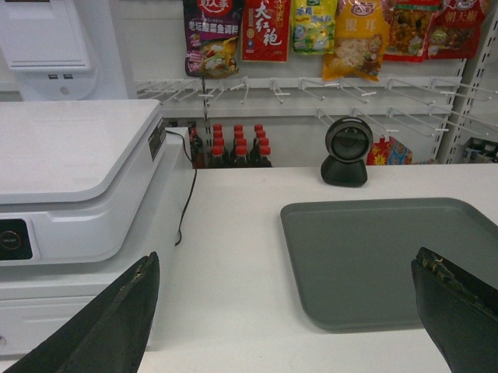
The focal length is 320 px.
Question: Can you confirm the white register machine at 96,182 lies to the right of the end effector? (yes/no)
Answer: No.

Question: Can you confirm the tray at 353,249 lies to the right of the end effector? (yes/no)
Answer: Yes.

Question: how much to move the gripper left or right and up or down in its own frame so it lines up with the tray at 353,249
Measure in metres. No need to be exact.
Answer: The gripper should go 0.14m right and 0.24m down.

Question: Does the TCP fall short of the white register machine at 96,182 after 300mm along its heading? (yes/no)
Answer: No.

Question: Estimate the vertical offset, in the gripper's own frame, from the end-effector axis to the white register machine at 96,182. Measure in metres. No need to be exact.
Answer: Go 0.05m down.

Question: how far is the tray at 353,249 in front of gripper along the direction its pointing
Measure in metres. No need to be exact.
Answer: Around 0.29m forward.

